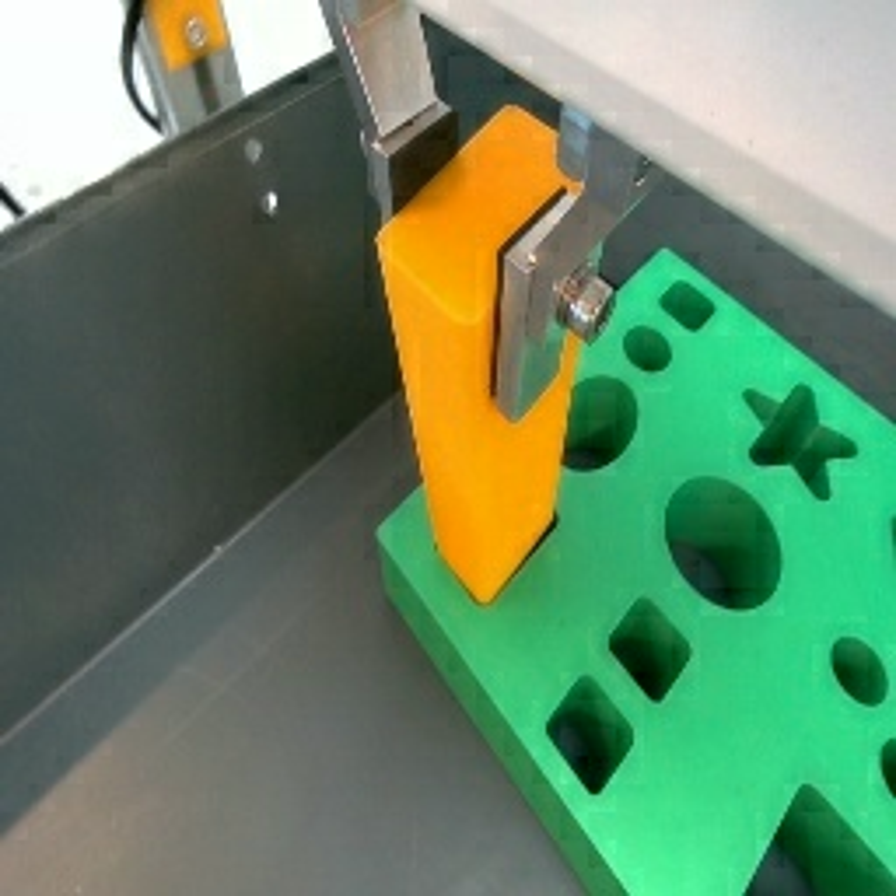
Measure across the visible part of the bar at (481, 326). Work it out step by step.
Physical span ≈ 14.3 cm
Edge pixels: (463, 150), (509, 578)
Span in pixels = √((509 - 463)² + (578 - 150)²) = 430 px
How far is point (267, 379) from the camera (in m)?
0.292
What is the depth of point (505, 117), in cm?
13.7
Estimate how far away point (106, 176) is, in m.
0.216
